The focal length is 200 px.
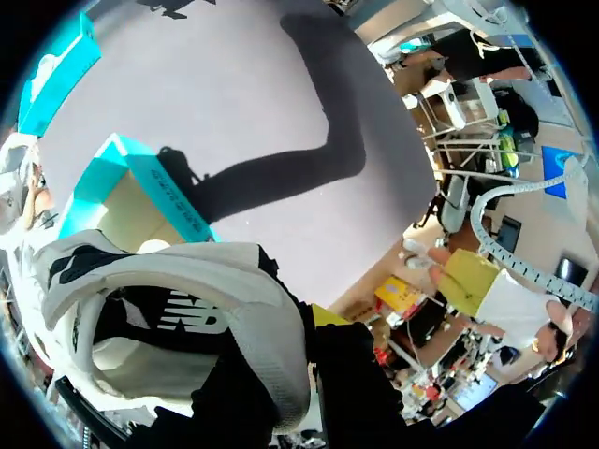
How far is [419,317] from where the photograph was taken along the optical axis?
1.65 m

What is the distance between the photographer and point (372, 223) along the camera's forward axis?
1.663 ft

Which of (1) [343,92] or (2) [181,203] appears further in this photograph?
(1) [343,92]

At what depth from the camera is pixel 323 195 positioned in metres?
0.44

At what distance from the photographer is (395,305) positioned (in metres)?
1.39

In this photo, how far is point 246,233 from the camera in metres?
0.41

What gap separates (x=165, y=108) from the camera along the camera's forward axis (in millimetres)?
286

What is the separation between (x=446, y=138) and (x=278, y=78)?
1879 mm

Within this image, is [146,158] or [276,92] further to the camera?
[276,92]

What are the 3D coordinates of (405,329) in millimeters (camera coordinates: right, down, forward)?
(1150, 1078, 1688)

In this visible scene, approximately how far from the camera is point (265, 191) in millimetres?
400

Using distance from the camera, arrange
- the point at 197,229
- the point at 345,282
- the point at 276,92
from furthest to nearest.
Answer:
the point at 345,282
the point at 276,92
the point at 197,229

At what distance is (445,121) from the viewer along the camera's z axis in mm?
1365

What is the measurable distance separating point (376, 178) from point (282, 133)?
0.27m

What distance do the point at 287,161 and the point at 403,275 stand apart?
5.984 feet

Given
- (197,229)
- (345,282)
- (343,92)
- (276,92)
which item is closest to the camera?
(197,229)

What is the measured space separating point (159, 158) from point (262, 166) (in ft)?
0.73

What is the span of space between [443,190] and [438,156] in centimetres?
68.9

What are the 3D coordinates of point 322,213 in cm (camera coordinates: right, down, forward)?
(5.6, -3.5, 45.4)

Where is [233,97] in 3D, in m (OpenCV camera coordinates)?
(-0.133, -0.271, 0.330)

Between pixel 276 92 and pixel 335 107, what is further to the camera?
pixel 335 107

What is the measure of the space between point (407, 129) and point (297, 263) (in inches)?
20.07

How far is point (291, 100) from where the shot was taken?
369mm
